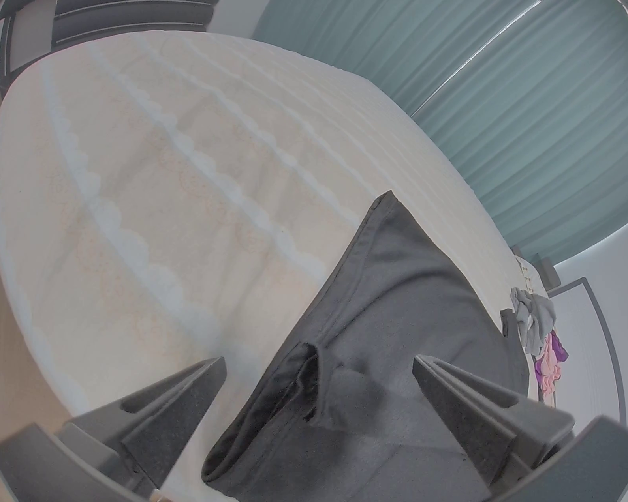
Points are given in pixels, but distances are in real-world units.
<question>Please compute the straight-line distance between point (348, 364) and point (157, 295).</question>
<answer>11.7 centimeters</answer>
<question>How far away from the viewer does point (157, 295) sit?</question>
<answer>8.8 centimeters</answer>
<question>Is point (159, 311) less than 3.9 centimeters out from the lens? Answer yes or no.</question>
<answer>No</answer>
